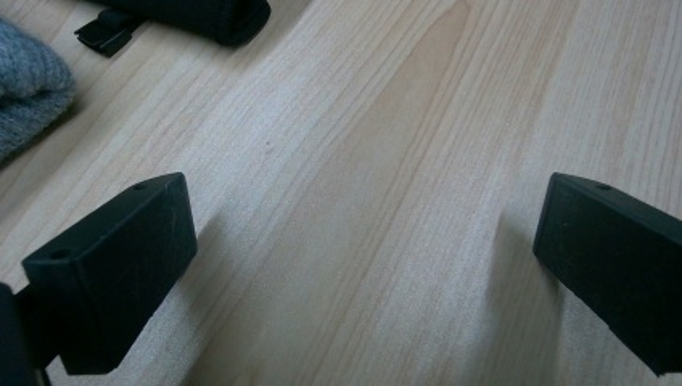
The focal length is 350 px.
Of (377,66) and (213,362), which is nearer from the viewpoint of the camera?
(213,362)

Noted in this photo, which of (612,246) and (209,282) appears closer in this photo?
(612,246)

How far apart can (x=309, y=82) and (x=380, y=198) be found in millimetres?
47

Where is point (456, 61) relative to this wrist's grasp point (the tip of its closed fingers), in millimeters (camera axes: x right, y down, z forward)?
(30, -48, 10)

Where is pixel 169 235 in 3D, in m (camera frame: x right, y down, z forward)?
(-0.036, 0.009, 0.073)

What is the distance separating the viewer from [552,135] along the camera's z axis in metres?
0.111

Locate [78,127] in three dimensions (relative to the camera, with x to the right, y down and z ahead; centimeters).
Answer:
(-8.4, -2.1, 11.1)

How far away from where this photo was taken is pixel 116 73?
0.390ft

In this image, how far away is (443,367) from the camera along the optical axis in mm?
86

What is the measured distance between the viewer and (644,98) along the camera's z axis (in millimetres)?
117

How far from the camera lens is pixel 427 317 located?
0.091m

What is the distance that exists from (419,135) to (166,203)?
2.95 inches

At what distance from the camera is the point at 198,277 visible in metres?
0.094

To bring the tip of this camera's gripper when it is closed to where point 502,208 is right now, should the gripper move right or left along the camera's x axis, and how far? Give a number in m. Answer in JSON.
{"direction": "right", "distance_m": 0.038}

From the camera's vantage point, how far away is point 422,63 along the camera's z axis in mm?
121

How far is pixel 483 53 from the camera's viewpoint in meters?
0.123

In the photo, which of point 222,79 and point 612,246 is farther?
point 222,79

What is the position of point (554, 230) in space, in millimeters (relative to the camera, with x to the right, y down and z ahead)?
(49, 9, 80)

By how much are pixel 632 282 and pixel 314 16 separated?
122 mm

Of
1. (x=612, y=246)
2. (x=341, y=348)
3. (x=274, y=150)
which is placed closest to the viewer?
(x=612, y=246)

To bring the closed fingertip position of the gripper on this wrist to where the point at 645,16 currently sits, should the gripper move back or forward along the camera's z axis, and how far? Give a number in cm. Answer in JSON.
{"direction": "forward", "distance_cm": 2.0}

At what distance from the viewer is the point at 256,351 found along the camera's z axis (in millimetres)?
87

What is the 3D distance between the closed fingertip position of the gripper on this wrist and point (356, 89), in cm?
3.8

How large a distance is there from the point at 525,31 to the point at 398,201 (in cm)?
8.4

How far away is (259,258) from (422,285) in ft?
0.147

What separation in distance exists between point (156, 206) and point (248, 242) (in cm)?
3.3

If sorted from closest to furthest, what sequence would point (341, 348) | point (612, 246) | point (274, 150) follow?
point (612, 246) < point (341, 348) < point (274, 150)
